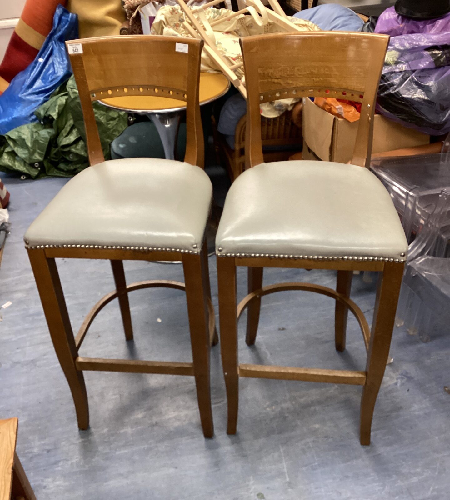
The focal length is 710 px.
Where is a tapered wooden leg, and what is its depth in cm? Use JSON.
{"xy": [380, 341], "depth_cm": 180.2}
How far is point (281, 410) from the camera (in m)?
2.140
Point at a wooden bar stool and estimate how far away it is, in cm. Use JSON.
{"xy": [309, 211], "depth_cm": 176.0}
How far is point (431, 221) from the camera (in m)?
2.270
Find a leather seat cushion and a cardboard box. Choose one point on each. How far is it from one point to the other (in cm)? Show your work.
Leather seat cushion: pixel (310, 213), depth ≈ 175.5 cm
Cardboard box: pixel (344, 133), depth ≈ 247.2 cm
Gap across the image ≈ 37.3 cm
Depth gap = 247.2 − 175.5 = 71.7 cm
Total distance = √(gap across the image² + depth gap²) = √(37.3² + 71.7²) = 80.8 cm
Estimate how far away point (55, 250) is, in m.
1.765
